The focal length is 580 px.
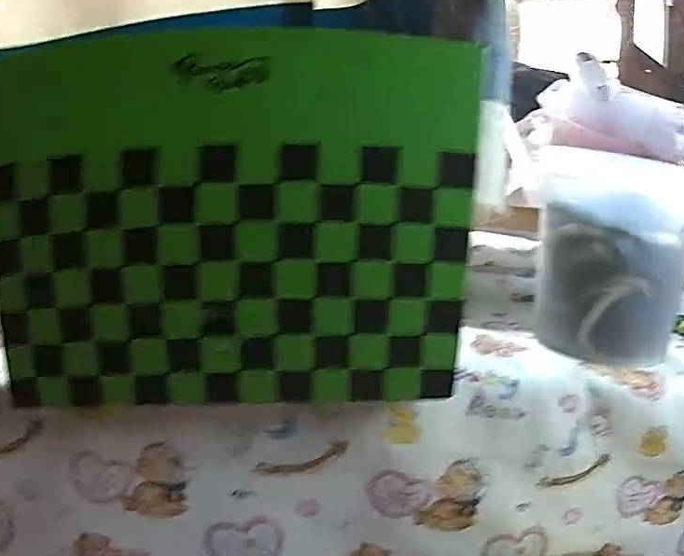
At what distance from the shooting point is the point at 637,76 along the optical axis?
2.883ft

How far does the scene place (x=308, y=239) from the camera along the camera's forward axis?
19.1 centimetres

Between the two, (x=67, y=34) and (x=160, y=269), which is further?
(x=67, y=34)

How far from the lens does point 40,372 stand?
190 mm

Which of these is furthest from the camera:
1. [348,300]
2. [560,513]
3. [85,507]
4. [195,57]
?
[560,513]

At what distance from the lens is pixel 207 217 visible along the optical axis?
7.32 inches

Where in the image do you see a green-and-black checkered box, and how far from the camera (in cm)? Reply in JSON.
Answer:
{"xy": [229, 227], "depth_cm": 18.8}

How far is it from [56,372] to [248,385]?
0.240 ft

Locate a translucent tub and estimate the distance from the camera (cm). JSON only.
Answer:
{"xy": [611, 255], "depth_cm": 25.0}

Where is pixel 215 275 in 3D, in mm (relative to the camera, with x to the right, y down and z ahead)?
(-43, -2, 191)

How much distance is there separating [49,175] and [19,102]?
3.0cm

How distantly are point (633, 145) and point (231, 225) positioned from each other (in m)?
0.38

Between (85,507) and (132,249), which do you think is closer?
(132,249)

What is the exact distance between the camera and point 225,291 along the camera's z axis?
0.19 m

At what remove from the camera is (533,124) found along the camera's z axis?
0.45 metres

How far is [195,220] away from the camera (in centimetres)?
18.6

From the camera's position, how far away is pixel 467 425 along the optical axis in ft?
0.77

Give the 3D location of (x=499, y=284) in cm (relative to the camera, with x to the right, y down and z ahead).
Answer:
(9.5, 0.2, 34.1)

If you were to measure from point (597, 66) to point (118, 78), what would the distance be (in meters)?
0.40
